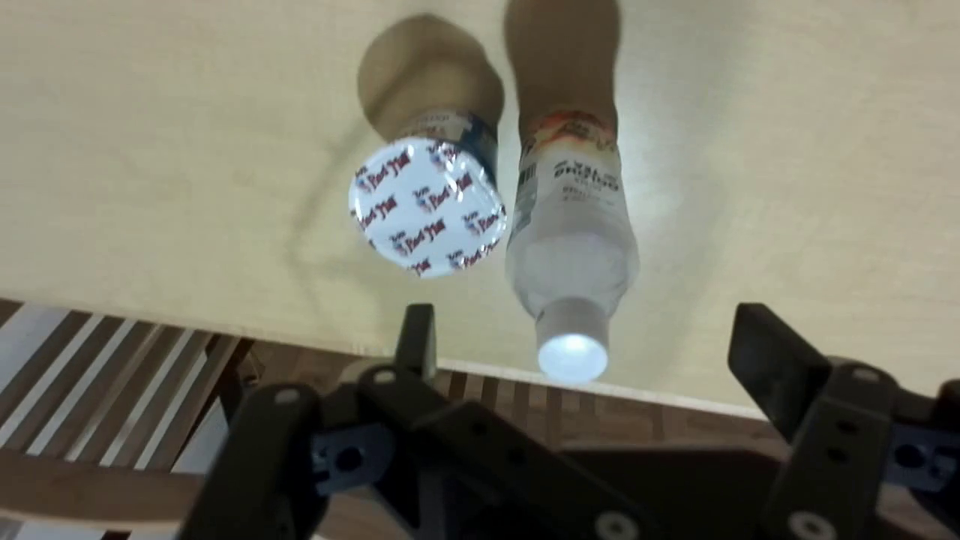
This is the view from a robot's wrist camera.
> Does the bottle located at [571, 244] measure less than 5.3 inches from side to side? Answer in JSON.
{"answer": true}
